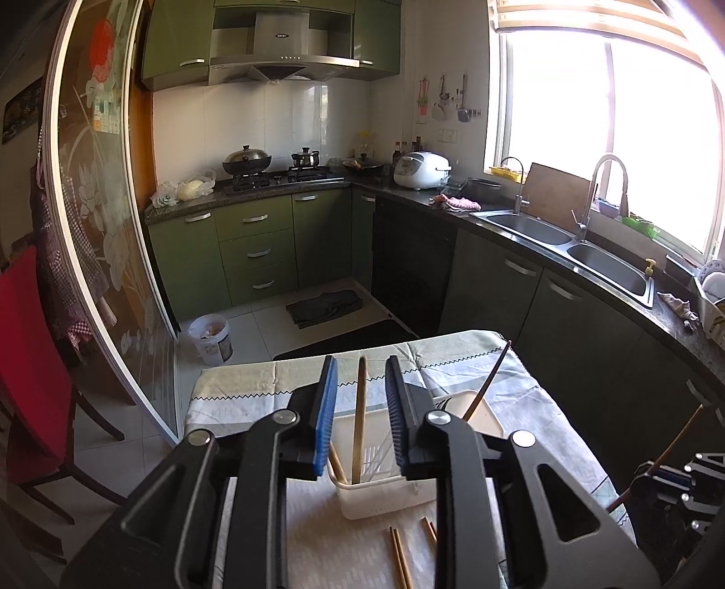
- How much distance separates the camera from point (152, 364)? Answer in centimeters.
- 92.8 cm
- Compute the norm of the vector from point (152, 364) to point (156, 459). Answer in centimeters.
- 44.0 cm
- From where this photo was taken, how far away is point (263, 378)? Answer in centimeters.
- 43.6 cm
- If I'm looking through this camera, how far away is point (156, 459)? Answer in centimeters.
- 82.5 cm
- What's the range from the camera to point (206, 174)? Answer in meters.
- 1.533 m
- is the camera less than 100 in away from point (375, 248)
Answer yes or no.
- yes
